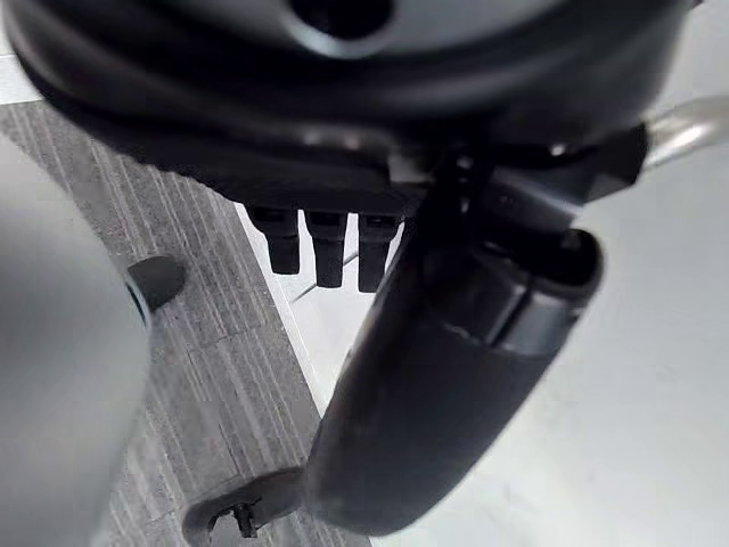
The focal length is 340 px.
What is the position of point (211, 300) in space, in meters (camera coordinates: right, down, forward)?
(-0.298, 0.023, 0.606)

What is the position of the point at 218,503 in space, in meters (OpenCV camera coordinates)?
(-0.267, 0.354, 0.568)

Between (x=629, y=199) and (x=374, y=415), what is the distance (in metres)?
0.121

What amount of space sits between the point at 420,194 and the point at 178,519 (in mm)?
700

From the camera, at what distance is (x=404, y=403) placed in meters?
0.062

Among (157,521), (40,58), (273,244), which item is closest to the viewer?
(40,58)

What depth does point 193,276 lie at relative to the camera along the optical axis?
60.2 centimetres

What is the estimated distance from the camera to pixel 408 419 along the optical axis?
0.208 feet

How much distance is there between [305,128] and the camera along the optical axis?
2.04 inches

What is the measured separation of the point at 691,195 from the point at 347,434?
0.125 metres

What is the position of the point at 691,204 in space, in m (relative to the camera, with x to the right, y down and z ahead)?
(0.098, -0.026, 0.108)

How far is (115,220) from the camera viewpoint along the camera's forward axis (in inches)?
22.51

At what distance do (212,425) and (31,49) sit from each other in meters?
0.641

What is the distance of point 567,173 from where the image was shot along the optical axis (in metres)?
0.051

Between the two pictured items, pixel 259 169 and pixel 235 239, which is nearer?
pixel 259 169

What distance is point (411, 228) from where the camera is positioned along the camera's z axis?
0.199 feet

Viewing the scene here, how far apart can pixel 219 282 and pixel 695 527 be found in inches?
25.23

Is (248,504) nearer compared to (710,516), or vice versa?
(710,516)

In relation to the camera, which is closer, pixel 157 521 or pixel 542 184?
pixel 542 184

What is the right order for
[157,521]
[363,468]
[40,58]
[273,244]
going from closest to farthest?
1. [40,58]
2. [363,468]
3. [273,244]
4. [157,521]

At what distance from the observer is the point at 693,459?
0.139m

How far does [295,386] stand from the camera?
2.072ft

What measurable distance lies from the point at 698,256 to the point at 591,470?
141 millimetres
